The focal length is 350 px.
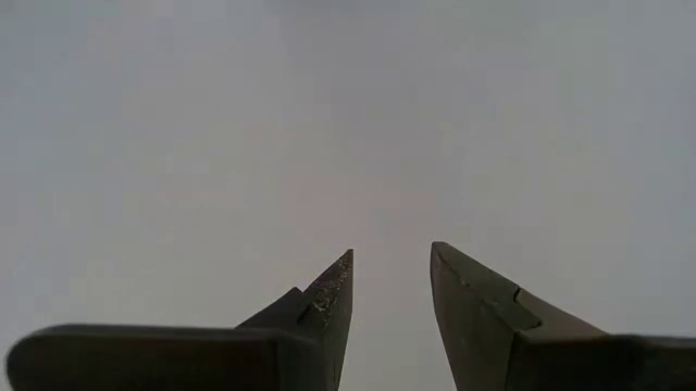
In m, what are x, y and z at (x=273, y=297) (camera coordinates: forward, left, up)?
(0.235, 0.052, -0.066)

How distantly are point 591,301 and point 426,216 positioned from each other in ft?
0.364

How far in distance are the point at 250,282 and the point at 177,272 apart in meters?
0.055

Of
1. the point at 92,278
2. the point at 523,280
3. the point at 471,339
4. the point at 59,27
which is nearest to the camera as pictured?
the point at 471,339

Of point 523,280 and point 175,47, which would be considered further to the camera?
point 175,47

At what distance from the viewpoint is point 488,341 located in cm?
6.5

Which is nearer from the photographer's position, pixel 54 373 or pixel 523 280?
pixel 54 373

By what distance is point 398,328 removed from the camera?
0.720ft

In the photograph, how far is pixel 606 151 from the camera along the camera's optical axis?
0.245 m

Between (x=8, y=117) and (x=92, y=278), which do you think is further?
(x=8, y=117)

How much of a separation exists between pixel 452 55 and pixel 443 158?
3.77 inches

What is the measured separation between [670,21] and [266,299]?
378 millimetres

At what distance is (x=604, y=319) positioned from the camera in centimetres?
20.8

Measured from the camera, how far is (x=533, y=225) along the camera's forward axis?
0.763ft

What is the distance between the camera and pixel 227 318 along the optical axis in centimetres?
23.3

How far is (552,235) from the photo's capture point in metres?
0.229

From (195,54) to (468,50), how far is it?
9.63 inches

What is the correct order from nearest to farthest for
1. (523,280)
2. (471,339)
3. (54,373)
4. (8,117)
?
1. (54,373)
2. (471,339)
3. (523,280)
4. (8,117)

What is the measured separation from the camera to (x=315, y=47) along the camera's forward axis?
31.1 cm

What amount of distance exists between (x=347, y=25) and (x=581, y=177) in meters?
0.228

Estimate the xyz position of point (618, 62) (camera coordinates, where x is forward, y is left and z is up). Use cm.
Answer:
(27.1, -20.8, 10.6)

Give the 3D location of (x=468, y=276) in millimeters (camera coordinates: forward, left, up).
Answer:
(79, -26, -17)

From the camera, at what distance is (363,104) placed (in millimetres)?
282
